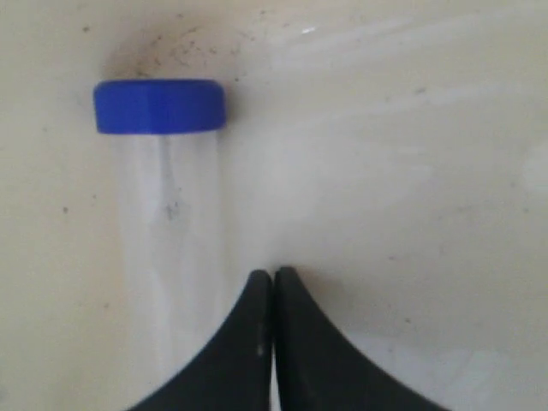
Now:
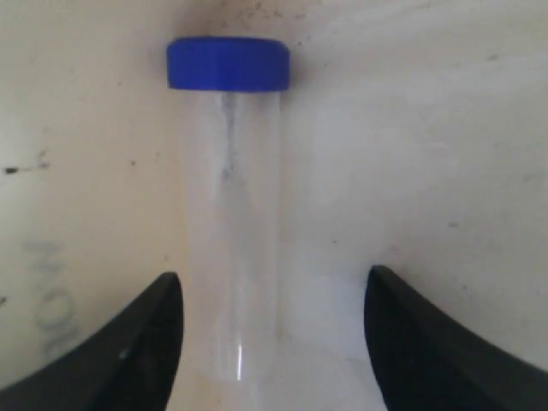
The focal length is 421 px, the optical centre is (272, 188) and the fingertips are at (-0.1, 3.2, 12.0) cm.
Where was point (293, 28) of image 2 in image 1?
[229, 64]
